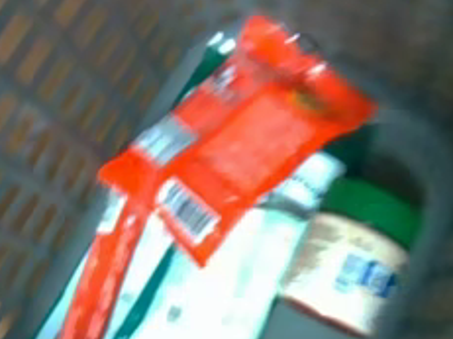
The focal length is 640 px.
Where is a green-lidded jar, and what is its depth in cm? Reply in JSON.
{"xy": [338, 285], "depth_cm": 37.2}
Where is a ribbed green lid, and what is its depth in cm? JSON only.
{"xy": [355, 200], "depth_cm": 38.6}
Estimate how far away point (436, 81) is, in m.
0.408
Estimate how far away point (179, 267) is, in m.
0.412
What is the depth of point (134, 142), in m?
0.424
